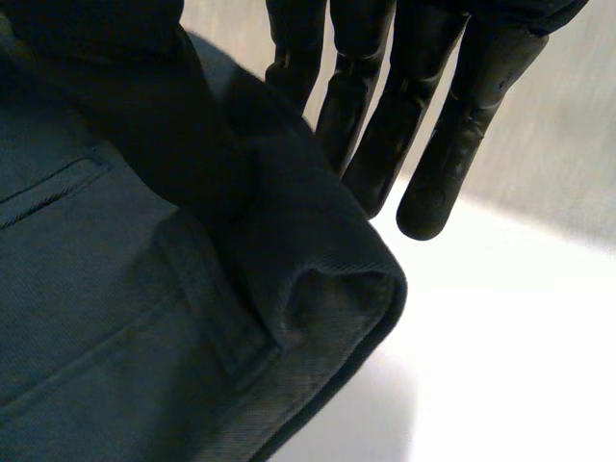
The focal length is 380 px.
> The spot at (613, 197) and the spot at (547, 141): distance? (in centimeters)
11.0 cm
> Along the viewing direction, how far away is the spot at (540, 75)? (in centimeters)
47.9 cm
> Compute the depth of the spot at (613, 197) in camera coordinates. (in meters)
0.487 m
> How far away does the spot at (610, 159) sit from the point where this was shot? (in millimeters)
476 mm
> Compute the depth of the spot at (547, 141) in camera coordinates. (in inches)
19.6 in
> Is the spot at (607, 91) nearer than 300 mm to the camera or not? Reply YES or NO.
NO
